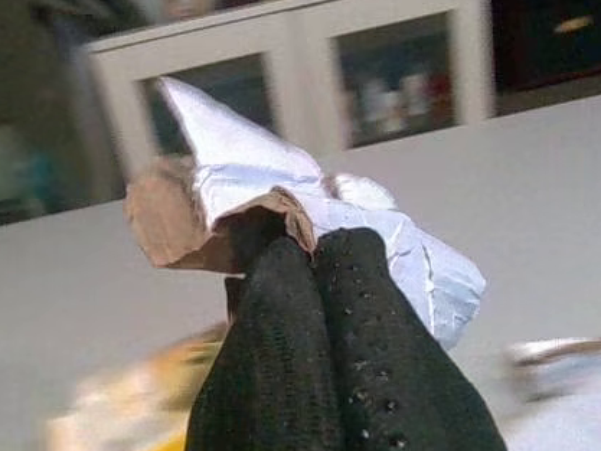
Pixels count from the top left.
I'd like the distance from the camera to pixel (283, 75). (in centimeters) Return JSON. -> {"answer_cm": 108.1}
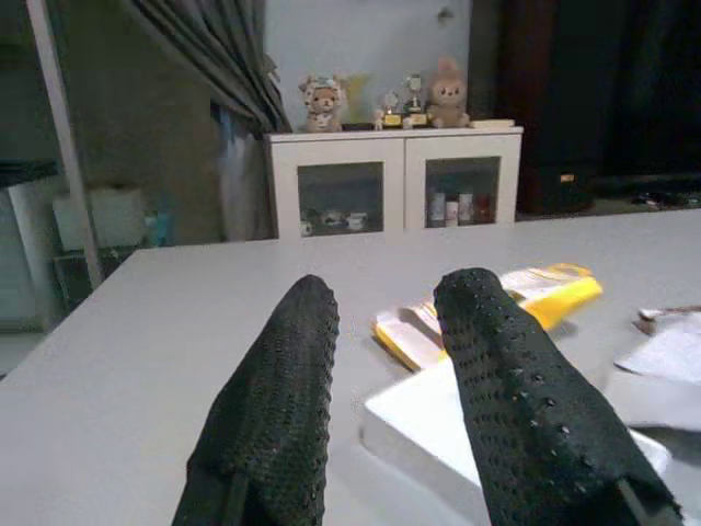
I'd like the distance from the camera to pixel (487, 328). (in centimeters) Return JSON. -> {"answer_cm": 7.7}
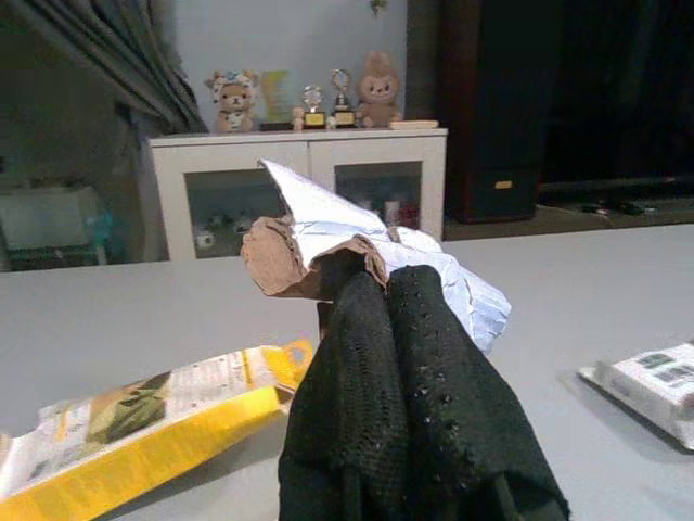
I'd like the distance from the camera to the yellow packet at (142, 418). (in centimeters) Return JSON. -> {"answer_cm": 28.3}
